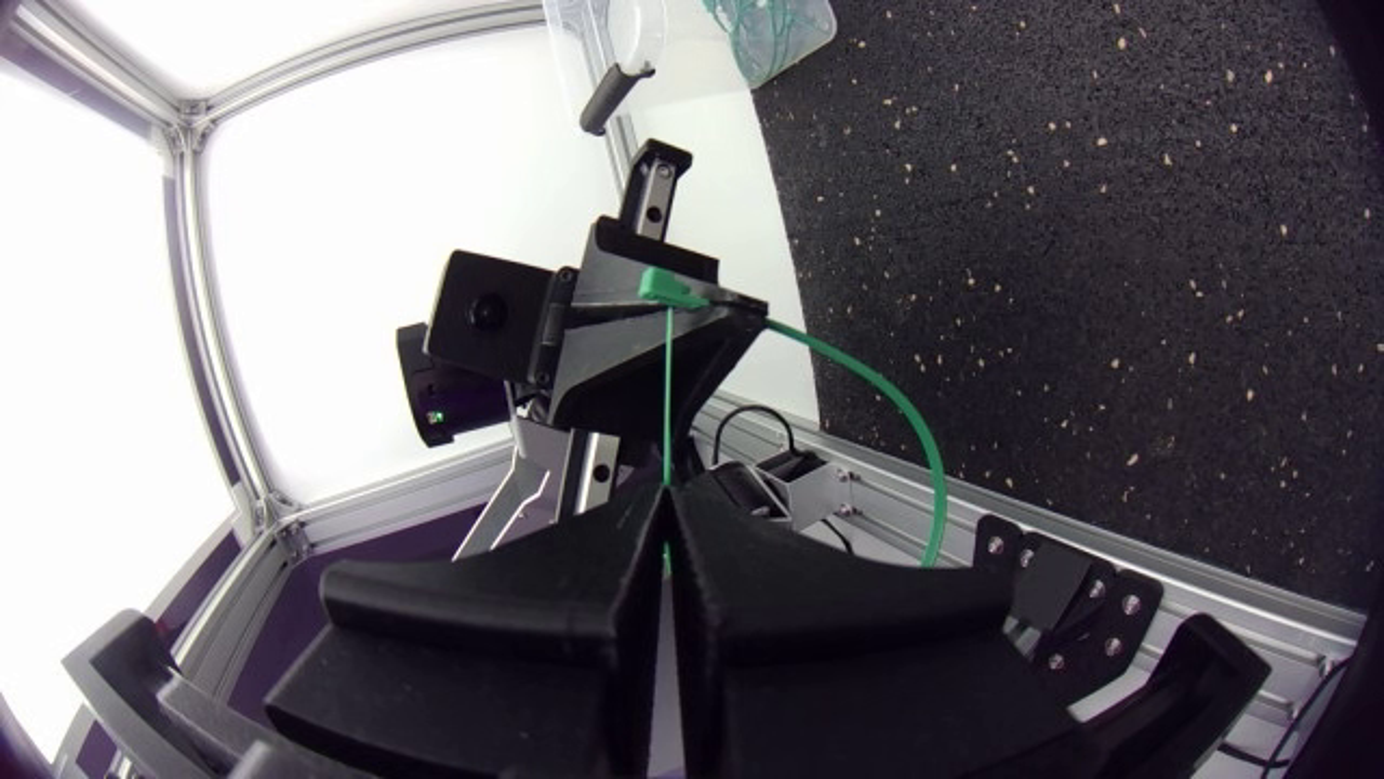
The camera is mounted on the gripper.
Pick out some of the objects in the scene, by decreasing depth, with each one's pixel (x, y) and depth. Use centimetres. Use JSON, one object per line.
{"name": "clear plastic container", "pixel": [766, 37], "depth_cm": 27.8}
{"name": "black cylindrical handle", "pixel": [617, 85], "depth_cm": 27.2}
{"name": "clear plastic container", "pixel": [688, 55], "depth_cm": 27.2}

